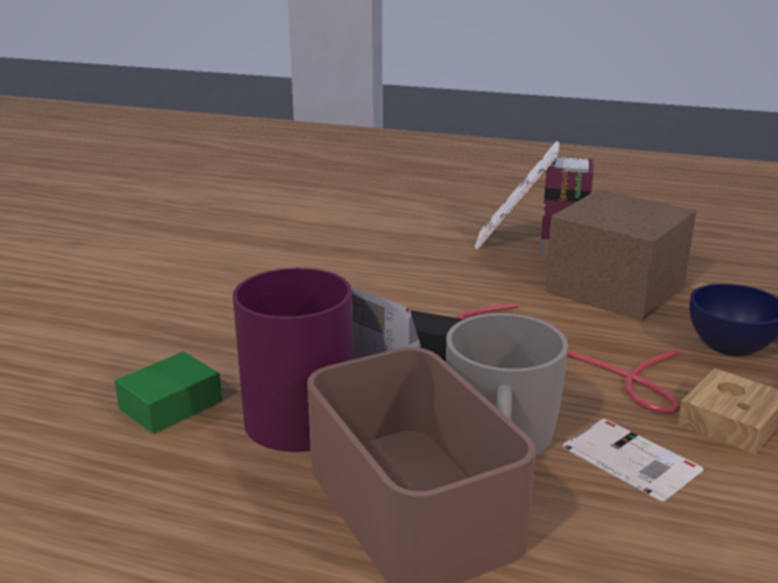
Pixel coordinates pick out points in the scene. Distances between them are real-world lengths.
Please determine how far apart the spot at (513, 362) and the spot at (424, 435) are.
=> Approximately 0.09 metres.
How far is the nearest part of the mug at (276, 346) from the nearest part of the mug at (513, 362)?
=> Approximately 0.07 metres.
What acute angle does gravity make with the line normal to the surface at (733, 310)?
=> Approximately 65°.
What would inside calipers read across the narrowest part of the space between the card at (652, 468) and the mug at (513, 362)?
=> Approximately 0.01 metres.
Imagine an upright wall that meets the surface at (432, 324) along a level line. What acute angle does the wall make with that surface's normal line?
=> Approximately 0°.
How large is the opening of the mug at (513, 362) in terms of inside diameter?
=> Approximately 0.08 metres.
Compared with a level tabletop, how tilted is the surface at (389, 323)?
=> Approximately 90°.
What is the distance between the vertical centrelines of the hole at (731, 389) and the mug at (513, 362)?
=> Approximately 0.18 metres.
